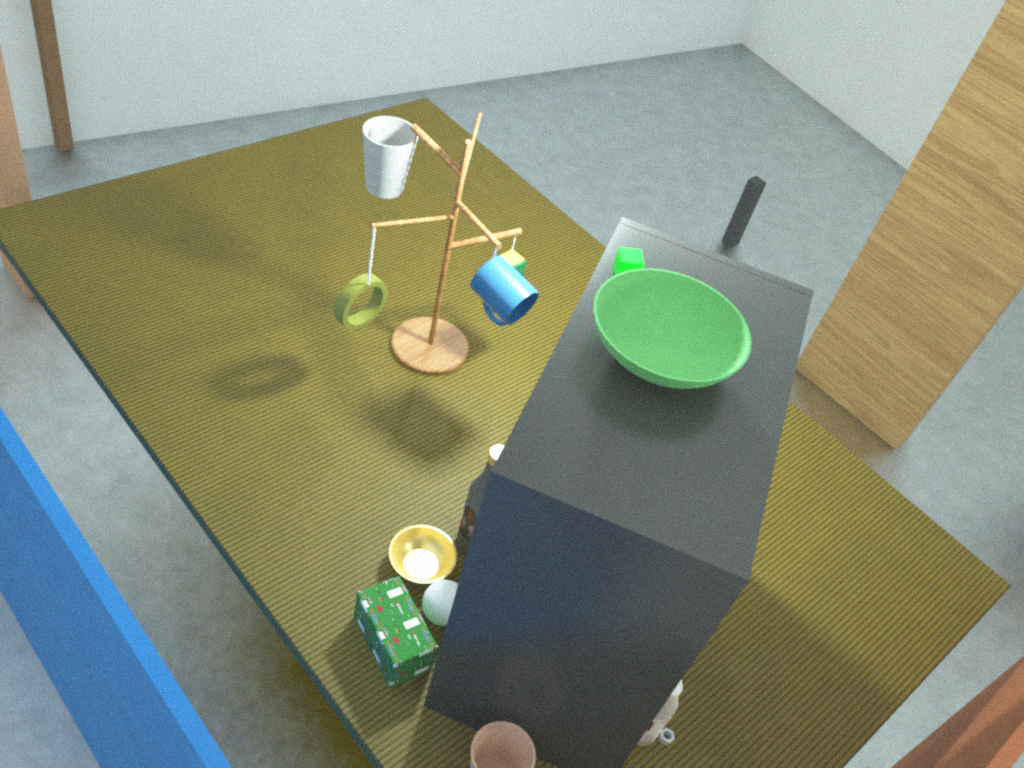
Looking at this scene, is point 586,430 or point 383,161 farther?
point 383,161

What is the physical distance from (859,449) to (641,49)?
89.31 inches

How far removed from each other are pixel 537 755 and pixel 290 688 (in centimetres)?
88.2

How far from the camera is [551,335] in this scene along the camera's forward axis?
1923 mm

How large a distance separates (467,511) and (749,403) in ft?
1.71

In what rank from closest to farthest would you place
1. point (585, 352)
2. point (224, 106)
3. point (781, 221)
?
point (585, 352)
point (224, 106)
point (781, 221)

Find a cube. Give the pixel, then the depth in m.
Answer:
[628,260], 1.199 m

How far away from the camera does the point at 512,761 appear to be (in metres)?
1.29

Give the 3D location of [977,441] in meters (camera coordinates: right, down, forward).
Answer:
(1.450, 0.179, 2.992)

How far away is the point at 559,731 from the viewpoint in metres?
1.25

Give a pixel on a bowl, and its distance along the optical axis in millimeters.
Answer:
(671,328), 1164 millimeters

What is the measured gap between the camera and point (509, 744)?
1.29m

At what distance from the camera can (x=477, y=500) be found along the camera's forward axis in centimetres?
142.9

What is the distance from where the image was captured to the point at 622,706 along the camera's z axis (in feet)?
3.81

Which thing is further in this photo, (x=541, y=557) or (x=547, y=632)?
(x=547, y=632)

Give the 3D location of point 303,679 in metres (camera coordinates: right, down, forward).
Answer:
(-0.445, 0.631, 2.050)

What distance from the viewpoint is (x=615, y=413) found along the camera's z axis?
1.05 meters

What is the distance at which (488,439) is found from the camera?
5.589 ft

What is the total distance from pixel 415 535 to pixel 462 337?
0.47 m
